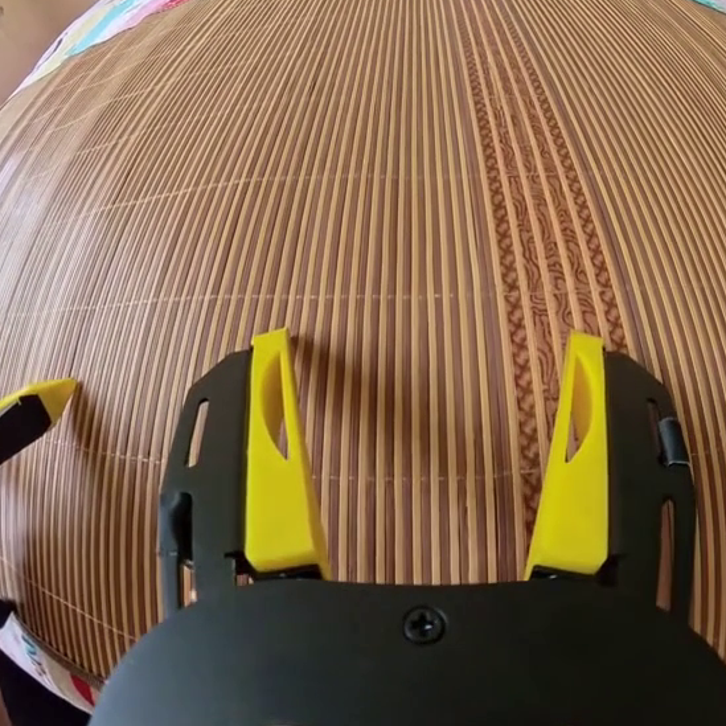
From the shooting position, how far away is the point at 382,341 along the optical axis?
0.466 ft

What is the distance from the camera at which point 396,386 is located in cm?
13.6

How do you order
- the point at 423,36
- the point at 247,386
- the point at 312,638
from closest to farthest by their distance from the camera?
the point at 312,638 < the point at 247,386 < the point at 423,36

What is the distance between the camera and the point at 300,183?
17.5 centimetres

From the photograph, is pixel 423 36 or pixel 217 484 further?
pixel 423 36

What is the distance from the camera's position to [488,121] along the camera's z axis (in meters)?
0.174

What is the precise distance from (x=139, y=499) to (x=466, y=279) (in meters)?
0.163

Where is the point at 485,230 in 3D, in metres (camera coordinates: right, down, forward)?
(0.053, -0.058, 0.150)

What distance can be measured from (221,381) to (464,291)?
9.6 centimetres

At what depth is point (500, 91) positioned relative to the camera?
0.183m

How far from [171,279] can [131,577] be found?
13.5 centimetres

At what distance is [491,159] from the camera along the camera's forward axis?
0.164m

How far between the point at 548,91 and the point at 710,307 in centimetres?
16.7

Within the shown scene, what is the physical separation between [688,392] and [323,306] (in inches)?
6.13

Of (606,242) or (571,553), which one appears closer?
(571,553)

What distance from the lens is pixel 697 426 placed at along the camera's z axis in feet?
0.355

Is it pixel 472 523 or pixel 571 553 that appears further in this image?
pixel 472 523

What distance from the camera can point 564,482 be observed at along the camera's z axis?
6.8 cm

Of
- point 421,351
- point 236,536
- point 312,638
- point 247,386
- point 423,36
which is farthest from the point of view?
point 423,36

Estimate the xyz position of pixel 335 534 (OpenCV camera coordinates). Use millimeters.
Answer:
(-11, 60, 123)

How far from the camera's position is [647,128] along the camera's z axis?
159 millimetres

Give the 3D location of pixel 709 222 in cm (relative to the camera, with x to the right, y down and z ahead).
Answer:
(18.3, -7.4, 13.3)

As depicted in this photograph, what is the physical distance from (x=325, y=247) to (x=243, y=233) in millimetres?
44
